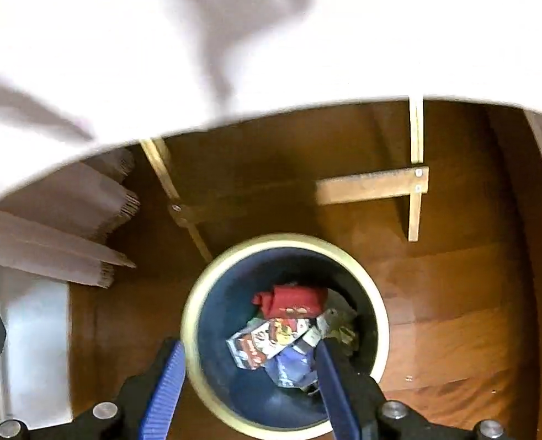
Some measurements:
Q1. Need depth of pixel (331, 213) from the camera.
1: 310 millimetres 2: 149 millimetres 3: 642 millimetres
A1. 3

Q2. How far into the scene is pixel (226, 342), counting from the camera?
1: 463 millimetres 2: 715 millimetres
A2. 1

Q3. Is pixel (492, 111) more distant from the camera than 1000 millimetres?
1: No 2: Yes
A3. 1

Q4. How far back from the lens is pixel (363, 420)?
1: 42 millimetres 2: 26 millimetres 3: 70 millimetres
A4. 3

